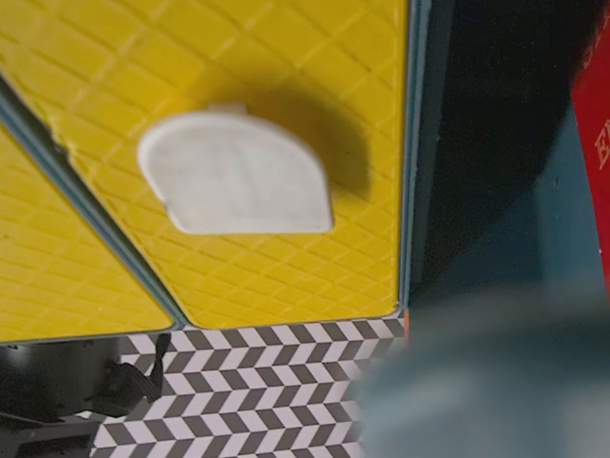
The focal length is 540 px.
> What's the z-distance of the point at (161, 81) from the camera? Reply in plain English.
The camera is 4.6 inches from the point at (161, 81).
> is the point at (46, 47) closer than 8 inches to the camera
yep
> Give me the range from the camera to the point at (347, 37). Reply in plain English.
4.1 inches from the camera.
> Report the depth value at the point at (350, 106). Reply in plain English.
Estimated at 4.6 inches.
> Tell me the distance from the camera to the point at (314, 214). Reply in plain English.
Maybe 5.3 inches.
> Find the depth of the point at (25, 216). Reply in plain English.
6.1 inches, roughly.
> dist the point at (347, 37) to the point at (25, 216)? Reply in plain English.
About 3.6 inches apart.
